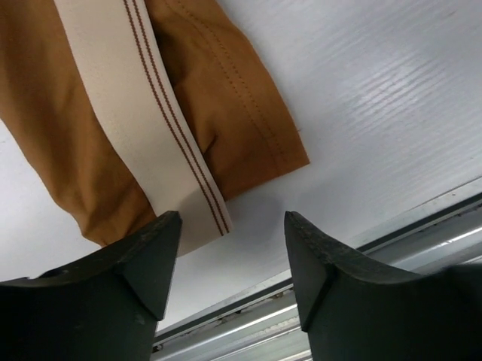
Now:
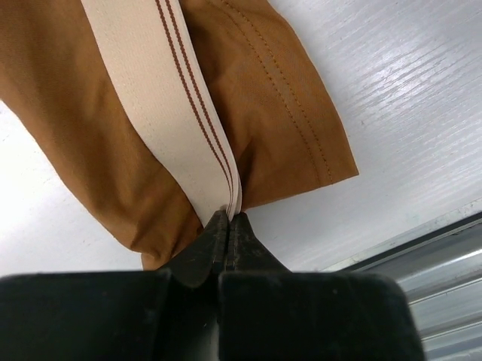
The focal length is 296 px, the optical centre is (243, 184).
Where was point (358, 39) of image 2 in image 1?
[324, 53]
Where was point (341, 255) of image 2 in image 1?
hidden
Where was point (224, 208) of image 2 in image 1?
moved
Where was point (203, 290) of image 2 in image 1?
on the gripper
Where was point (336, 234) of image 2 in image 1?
hidden
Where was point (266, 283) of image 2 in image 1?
on the gripper
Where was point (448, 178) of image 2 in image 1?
[409, 177]
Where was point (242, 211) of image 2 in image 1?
moved
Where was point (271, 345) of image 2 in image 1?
on the gripper
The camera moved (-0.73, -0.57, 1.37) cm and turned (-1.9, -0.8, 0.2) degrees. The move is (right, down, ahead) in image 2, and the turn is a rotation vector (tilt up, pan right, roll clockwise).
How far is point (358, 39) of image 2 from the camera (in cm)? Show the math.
Match in image 1: (324, 53)
Lens distortion: small
With the camera's turn undone = (324, 53) rotated by (1.9, 0.8, -0.2) degrees = (329, 40)
Parallax in x = 329 - 358 = -29 px
Pixels from centre = 329 - 243 = 86 px
Depth = (focal length × move right - pixels from centre × move ahead) / parallax = (296 × (-0.73) - 86 × 1.37) / (-29) = (-216.08 - 117.82) / (-29) = -333.9 / (-29) = 11.5 cm
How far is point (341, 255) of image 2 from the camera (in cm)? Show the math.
Match in image 1: hidden, so can't triangulate
Depth ≈ 15.5 cm
